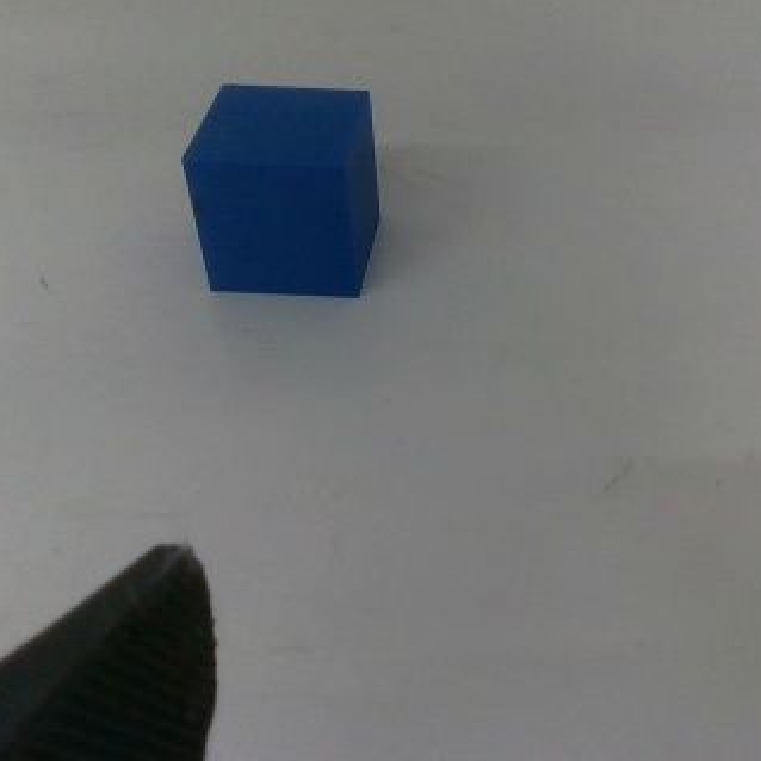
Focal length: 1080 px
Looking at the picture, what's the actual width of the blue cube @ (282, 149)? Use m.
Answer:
0.065 meters
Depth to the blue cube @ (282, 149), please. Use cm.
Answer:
34.0 centimeters
